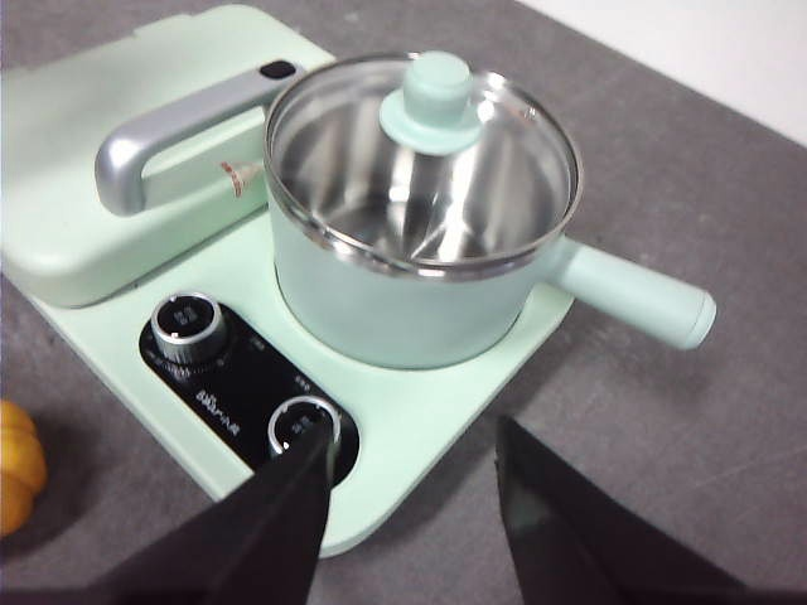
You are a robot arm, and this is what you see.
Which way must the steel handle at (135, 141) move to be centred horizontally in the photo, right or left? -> Right
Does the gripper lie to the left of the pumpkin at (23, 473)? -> No
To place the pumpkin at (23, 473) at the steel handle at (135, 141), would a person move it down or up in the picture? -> Up
